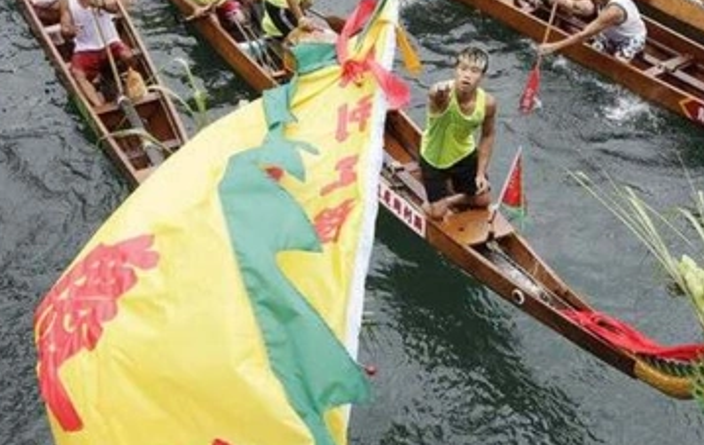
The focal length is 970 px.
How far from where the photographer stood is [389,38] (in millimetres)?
6433

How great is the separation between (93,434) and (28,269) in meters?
6.29

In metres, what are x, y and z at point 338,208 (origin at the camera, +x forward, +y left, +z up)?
(5.31, 0.07, 0.08)

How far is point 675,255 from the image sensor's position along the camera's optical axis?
10.1m

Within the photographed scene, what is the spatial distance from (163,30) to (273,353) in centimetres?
1143

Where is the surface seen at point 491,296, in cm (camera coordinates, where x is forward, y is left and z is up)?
(948, -136, -73)

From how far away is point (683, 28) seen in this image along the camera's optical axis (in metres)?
13.7

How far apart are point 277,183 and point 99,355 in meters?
1.21

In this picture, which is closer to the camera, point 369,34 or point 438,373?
point 369,34

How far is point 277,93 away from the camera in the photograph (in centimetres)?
597

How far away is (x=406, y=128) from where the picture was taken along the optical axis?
34.6 feet

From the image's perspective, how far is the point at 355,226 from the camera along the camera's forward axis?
5189 millimetres

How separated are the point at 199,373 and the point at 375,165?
1.77 meters

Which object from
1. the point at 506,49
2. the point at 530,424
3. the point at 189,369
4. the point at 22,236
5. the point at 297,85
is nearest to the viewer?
the point at 189,369

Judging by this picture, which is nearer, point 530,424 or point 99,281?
point 99,281

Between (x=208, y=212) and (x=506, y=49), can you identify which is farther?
(x=506, y=49)

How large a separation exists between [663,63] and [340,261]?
27.4 ft

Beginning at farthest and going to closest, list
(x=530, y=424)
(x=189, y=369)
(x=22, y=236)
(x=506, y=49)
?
(x=506, y=49) > (x=22, y=236) > (x=530, y=424) > (x=189, y=369)

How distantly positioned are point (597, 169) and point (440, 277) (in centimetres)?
287

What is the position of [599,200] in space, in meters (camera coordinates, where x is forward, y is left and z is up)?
(10.96, -2.83, 0.24)

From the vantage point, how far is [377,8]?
6506mm

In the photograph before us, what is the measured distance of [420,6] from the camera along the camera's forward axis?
599 inches

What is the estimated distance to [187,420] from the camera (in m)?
4.30
